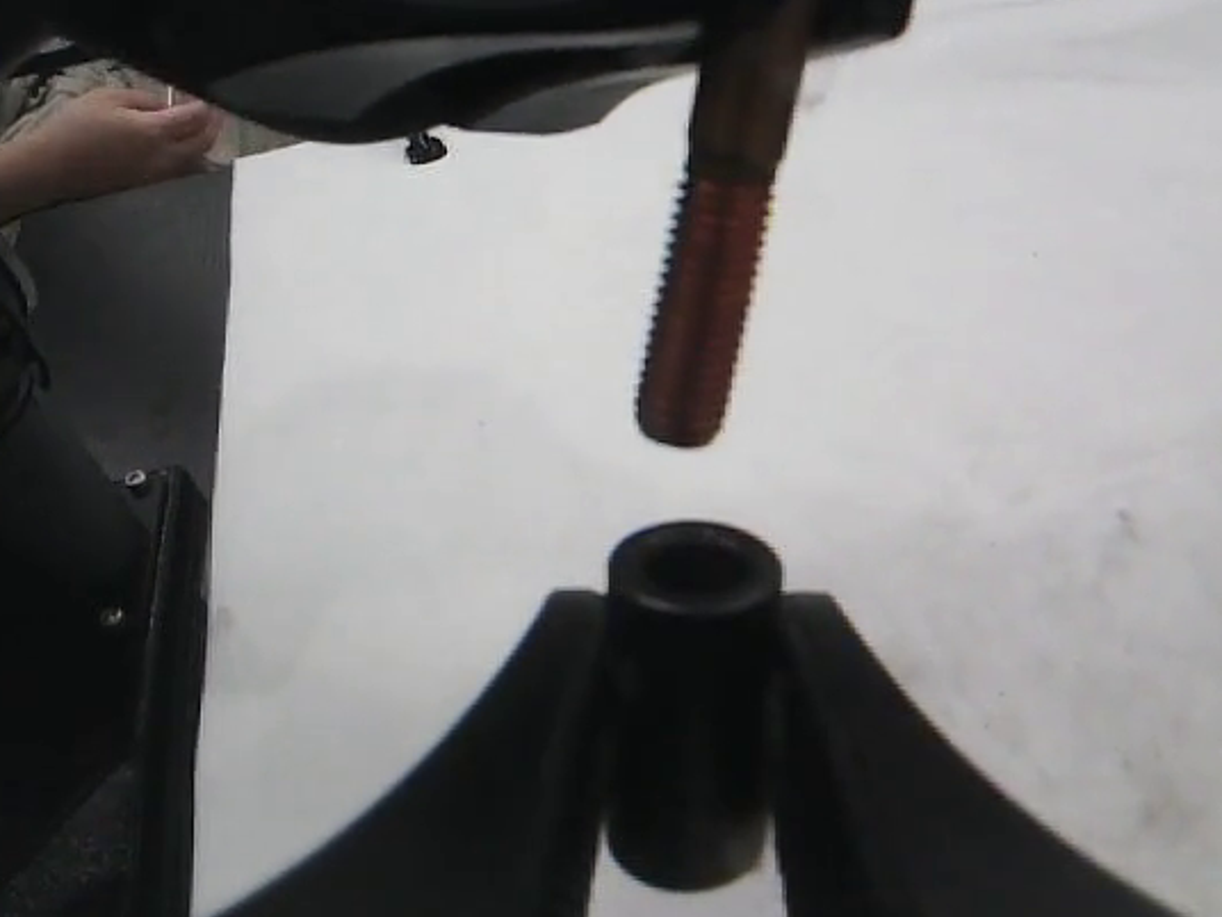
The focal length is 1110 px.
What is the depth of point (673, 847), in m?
0.111
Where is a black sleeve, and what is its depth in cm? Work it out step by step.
Pixel: (694, 712)
Endpoints: (686, 893), (697, 521)
Size in the image = √((697 − 686)² + (893 − 521)²) = 372 px
Physical size ≈ 3.7 cm
Depth = focal length × physical size / size in the image = 1110 × 3.7 / 372 = 11.0 cm
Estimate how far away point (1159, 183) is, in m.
0.537
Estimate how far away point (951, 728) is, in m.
0.351
